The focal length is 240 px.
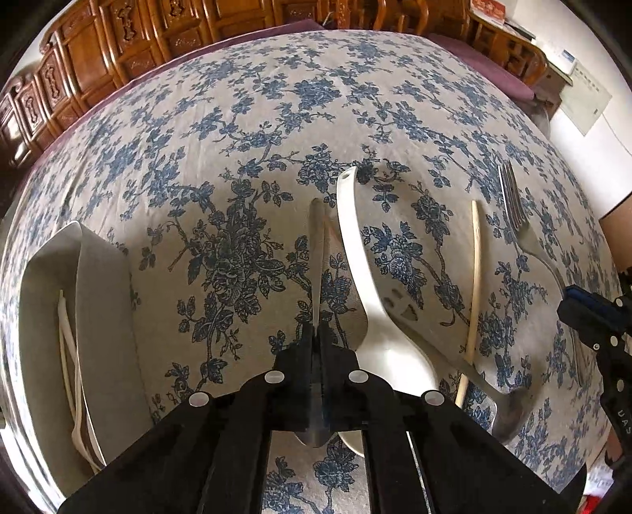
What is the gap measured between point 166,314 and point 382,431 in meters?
0.141

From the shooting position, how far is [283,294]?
13.8 centimetres

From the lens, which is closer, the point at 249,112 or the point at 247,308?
the point at 247,308

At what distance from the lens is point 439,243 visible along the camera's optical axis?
14.6 cm

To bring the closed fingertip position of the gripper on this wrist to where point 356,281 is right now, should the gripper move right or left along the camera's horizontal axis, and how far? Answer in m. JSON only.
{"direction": "right", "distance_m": 0.023}

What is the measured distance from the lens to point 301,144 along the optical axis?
178mm

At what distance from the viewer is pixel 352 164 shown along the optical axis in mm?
169

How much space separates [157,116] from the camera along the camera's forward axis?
21.6 cm

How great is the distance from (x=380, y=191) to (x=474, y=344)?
0.398ft

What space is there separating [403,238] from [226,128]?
18.5 centimetres

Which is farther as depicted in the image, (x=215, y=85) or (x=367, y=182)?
(x=215, y=85)

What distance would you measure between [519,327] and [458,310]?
0.060 m

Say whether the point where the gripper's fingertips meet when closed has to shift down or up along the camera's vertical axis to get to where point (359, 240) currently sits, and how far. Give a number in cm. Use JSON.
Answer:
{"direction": "up", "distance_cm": 5.1}

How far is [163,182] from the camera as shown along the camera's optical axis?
17.2 centimetres

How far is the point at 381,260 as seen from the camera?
143mm

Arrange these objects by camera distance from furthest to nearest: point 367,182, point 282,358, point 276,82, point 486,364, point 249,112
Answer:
point 276,82 → point 249,112 → point 367,182 → point 486,364 → point 282,358

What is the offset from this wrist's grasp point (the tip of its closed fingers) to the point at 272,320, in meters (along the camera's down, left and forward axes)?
(-0.006, 0.024, 0.002)

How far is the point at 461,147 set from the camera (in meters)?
0.179

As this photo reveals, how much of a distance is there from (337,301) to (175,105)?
309mm

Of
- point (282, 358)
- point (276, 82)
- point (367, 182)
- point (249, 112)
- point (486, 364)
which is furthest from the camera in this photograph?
point (276, 82)

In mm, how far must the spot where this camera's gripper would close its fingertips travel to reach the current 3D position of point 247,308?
41

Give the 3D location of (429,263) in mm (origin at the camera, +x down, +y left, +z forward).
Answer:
(-4, -72, 142)

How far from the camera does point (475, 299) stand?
0.432ft

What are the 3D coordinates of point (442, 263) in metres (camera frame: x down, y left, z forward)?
(-0.004, -0.082, 0.142)

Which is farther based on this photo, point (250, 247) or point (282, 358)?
point (250, 247)

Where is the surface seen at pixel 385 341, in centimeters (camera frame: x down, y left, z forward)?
(3.7, -3.6, 11.6)
